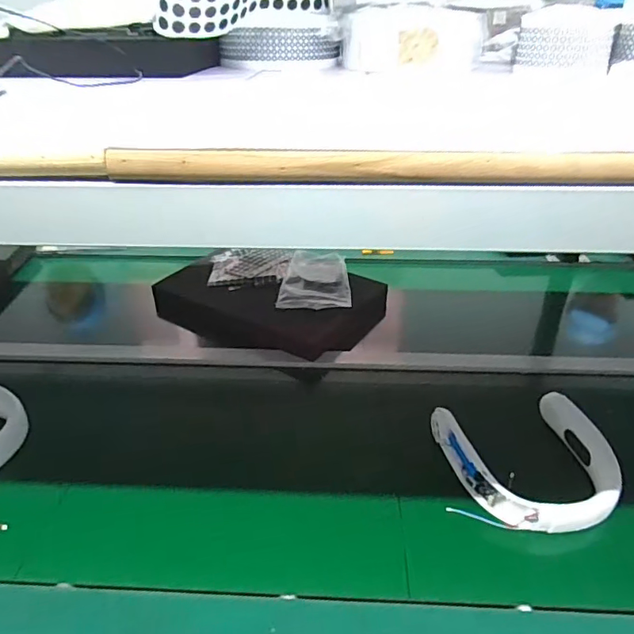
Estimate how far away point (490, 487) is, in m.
0.603
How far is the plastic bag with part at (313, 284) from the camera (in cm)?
103.4
